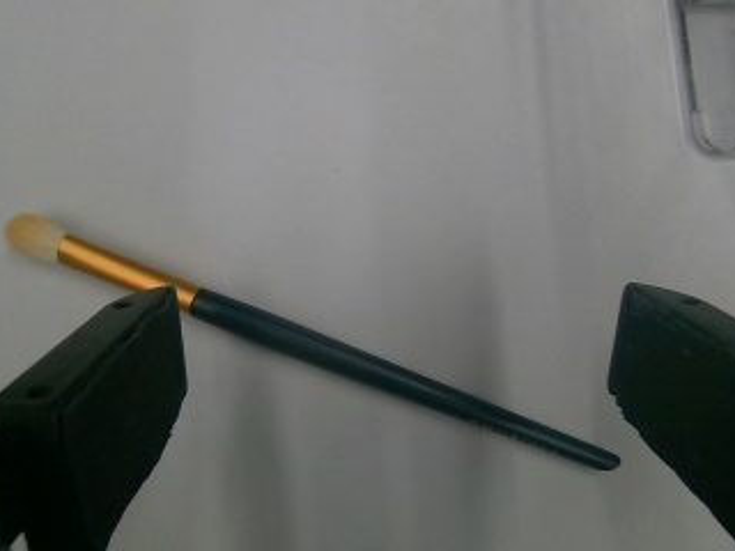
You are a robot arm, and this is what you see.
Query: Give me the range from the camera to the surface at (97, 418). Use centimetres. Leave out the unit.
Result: 6.4
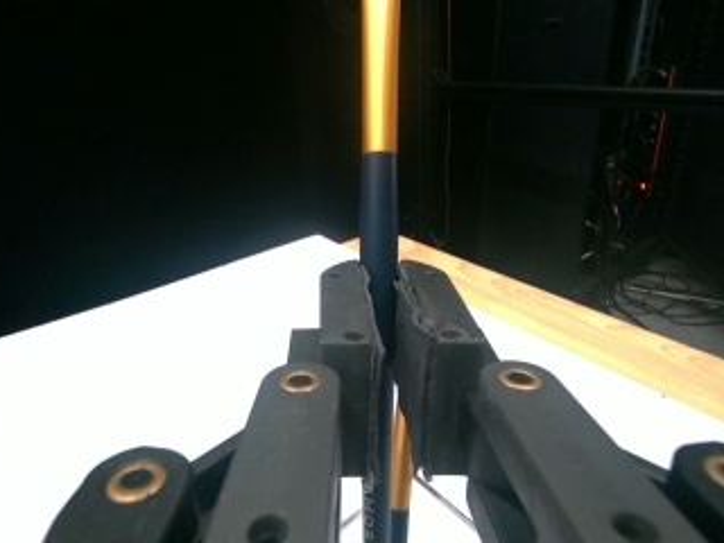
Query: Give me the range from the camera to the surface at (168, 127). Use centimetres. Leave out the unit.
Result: 100.0
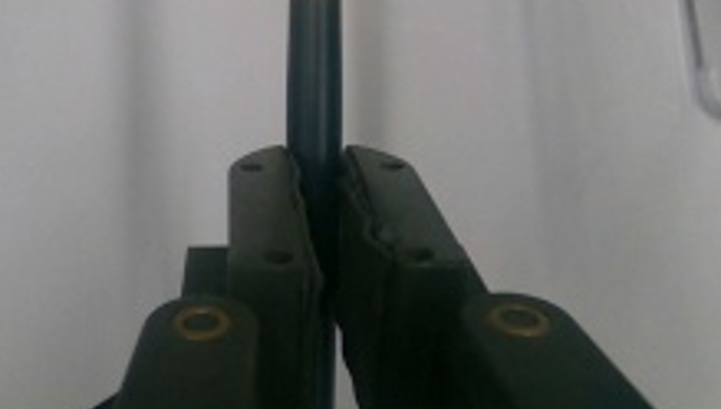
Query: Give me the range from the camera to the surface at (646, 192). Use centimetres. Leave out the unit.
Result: 17.8
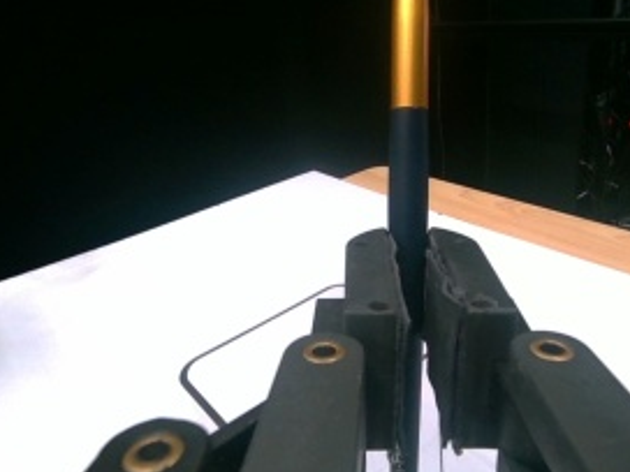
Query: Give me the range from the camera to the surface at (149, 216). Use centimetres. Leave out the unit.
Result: 109.7
